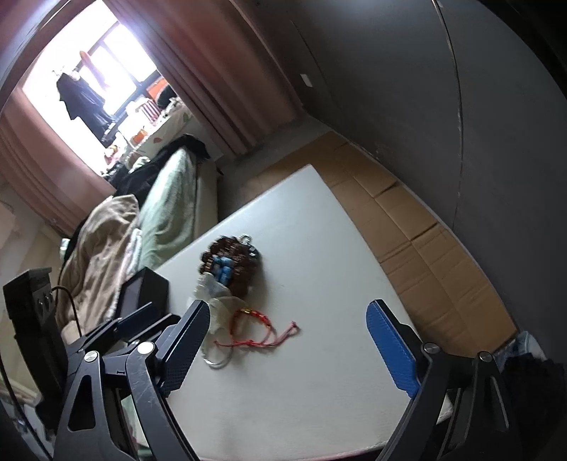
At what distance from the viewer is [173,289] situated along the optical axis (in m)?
0.346

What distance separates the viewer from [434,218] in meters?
0.625

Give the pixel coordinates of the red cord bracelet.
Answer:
(258, 329)

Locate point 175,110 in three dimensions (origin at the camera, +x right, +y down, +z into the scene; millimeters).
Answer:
(-839, -1012, 1277)

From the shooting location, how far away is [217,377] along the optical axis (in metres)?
0.211

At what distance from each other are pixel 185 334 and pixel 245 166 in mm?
1589

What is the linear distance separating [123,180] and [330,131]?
4.393 feet

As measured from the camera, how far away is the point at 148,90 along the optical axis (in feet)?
5.445

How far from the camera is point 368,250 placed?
20.7 cm

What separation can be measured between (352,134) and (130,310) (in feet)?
3.780

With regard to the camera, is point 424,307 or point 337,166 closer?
point 424,307

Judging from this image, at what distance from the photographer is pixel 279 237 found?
28.4 centimetres

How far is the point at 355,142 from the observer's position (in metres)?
1.022

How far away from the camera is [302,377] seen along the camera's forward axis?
0.172 m

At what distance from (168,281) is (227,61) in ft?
4.824

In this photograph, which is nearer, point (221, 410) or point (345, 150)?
point (221, 410)

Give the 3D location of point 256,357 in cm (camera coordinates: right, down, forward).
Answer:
(-3.2, 11.9, 20.6)

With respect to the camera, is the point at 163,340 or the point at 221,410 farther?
the point at 221,410
